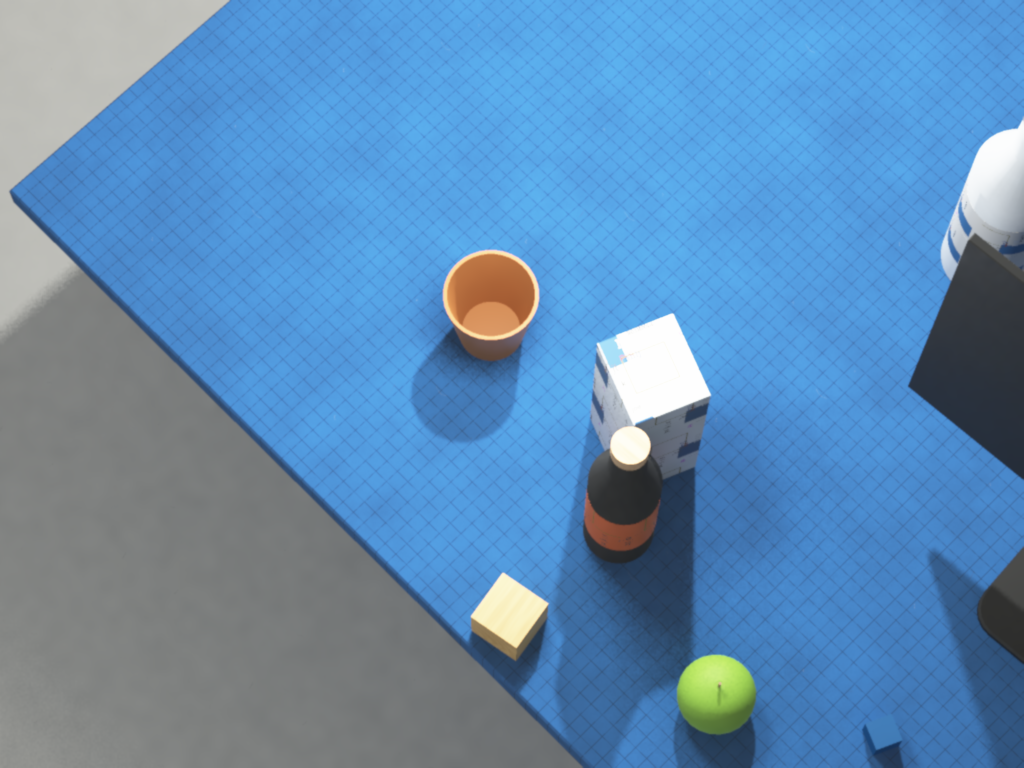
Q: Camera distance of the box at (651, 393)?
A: approximately 2.30 m
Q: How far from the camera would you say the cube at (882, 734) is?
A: approximately 2.38 m
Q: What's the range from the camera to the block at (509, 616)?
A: approximately 2.39 m
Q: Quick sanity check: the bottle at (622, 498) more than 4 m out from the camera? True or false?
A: false
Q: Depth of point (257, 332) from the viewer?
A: approximately 2.52 m
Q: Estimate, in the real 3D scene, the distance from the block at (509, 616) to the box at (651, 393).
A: approximately 0.23 m
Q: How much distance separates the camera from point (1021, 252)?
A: approximately 2.44 m
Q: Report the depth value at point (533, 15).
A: approximately 2.62 m
